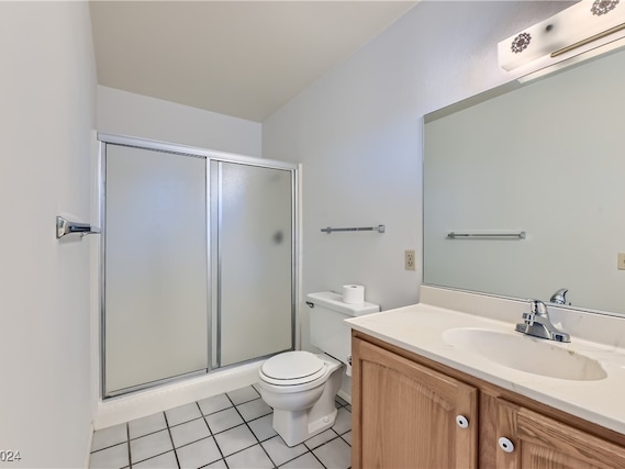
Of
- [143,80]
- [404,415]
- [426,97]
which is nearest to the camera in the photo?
[404,415]

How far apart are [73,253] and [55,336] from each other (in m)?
0.40

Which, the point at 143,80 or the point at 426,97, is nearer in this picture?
the point at 426,97

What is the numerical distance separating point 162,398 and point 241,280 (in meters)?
0.93

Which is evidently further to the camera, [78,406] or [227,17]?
[227,17]

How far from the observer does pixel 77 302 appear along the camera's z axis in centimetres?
118

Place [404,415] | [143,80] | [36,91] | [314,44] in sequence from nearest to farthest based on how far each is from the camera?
[36,91], [404,415], [314,44], [143,80]

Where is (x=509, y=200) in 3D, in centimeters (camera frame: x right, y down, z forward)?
(84, -15, 126)

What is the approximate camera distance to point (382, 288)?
1765 millimetres

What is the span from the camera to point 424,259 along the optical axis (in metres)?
1.54

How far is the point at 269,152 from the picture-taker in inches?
119

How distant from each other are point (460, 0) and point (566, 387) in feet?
5.29

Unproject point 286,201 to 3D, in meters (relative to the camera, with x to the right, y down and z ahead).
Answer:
(-0.23, -0.29, 2.55)

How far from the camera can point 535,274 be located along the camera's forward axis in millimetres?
1177

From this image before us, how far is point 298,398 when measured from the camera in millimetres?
1539

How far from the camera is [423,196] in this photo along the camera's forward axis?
155 cm

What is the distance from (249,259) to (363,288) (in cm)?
101

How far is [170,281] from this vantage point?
205cm

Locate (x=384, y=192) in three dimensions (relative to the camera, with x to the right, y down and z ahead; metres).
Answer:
(0.43, -0.25, 1.75)

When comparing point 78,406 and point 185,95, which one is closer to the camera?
point 78,406

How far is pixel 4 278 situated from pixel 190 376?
76.8 inches

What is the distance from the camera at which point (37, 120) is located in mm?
611

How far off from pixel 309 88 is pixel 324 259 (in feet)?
4.63
